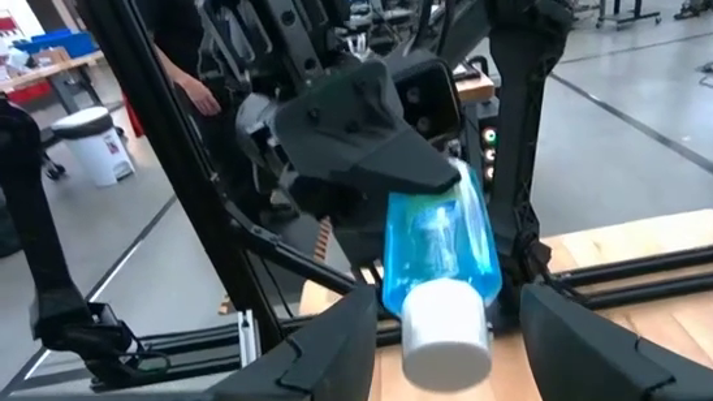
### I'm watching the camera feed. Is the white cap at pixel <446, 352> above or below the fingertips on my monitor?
below

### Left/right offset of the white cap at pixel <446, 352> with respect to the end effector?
left by 0.3 centimeters

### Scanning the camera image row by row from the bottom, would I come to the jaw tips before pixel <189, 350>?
no

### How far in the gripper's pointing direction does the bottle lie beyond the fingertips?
roughly 0.7 centimeters

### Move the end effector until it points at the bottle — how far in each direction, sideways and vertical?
left by 0.3 centimeters, up by 0.3 centimeters

